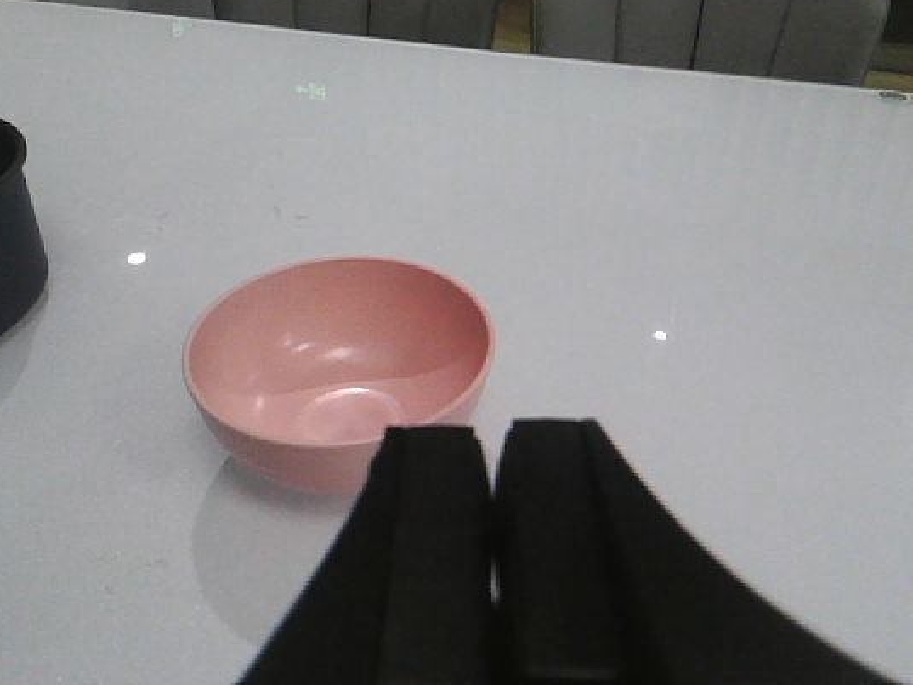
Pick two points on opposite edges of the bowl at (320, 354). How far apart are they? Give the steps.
Physical span ~ 13.3 cm
Edges: (218, 436), (462, 286)
Span in pixels = sqrt((462 - 218)**2 + (436 - 286)**2) = 286 px
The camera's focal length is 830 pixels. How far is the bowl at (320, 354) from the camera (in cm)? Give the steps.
Distance from the camera = focal length * physical span / span in pixels = 830 * 13.3 / 286 = 38.6 cm
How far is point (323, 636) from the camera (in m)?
0.08
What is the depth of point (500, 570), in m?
0.10
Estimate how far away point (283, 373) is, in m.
0.39
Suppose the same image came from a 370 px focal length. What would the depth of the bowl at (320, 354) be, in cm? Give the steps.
Distance from the camera = focal length * physical span / span in pixels = 370 * 13.3 / 286 = 17.2 cm
